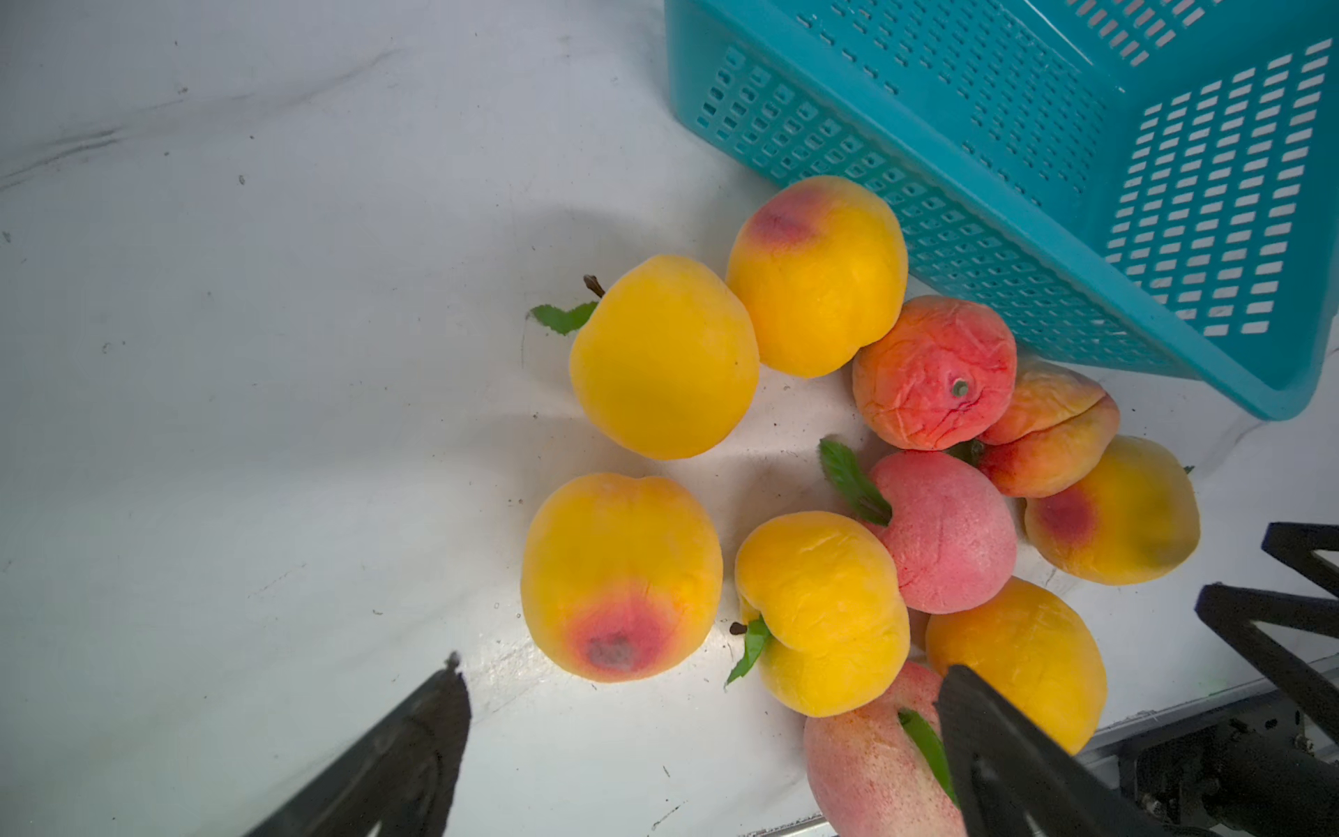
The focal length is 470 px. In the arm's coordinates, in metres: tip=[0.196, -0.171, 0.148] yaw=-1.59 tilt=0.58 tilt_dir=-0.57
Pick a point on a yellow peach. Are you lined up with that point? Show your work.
Yellow peach: at (621, 570)
Going straight down, the gripper lands at: (625, 586)
Error right in the image ≈ -0.001 m
Error up in the image ≈ 0.005 m
Image right, in the arm's axes = (cos(yaw), sin(yaw)) = (cos(-1.59), sin(-1.59)) = (-0.019, -1.000)
Image up, in the arm's axes = (-sin(yaw), cos(yaw)) = (1.000, -0.019)
Move = error right × image right + error up × image up = -0.001 × (-0.019, -1.000) + 0.005 × (1.000, -0.019) = (0.005, 0.001) m
Goal = tip + move = (0.196, -0.171) + (0.005, 0.001) = (0.201, -0.170) m
Length of the move = √(0.005² + 0.001²) = 0.005 m
Lined up (within 0.02 m)? 0.005 < 0.02, so yes
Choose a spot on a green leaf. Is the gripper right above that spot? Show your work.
Green leaf: at (862, 495)
Going straight down, the gripper lands at: (625, 586)
Error right in the image ≈ 0.131 m
Error up in the image ≈ 0.017 m
Image right, in the arm's axes = (cos(yaw), sin(yaw)) = (cos(-1.59), sin(-1.59)) = (-0.019, -1.000)
Image up, in the arm's axes = (-sin(yaw), cos(yaw)) = (1.000, -0.019)
Move = error right × image right + error up × image up = 0.131 × (-0.019, -1.000) + 0.017 × (1.000, -0.019) = (0.015, -0.131) m
Goal = tip + move = (0.196, -0.171) + (0.015, -0.131) = (0.211, -0.302) m
Length of the move = √(0.015² + (-0.131)²) = 0.132 m
Lined up (within 0.02 m)? 0.132 ≥ 0.02, so no
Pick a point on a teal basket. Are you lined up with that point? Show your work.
Teal basket: at (1095, 158)
Going straight down, the gripper lands at: (625, 586)
Error right in the image ≈ 0.326 m
Error up in the image ≈ 0.215 m
Image right, in the arm's axes = (cos(yaw), sin(yaw)) = (cos(-1.59), sin(-1.59)) = (-0.019, -1.000)
Image up, in the arm's axes = (-sin(yaw), cos(yaw)) = (1.000, -0.019)
Move = error right × image right + error up × image up = 0.326 × (-0.019, -1.000) + 0.215 × (1.000, -0.019) = (0.209, -0.330) m
Goal = tip + move = (0.196, -0.171) + (0.209, -0.330) = (0.405, -0.501) m
Length of the move = √(0.209² + (-0.330)²) = 0.391 m
Lined up (within 0.02 m)? 0.391 ≥ 0.02, so no
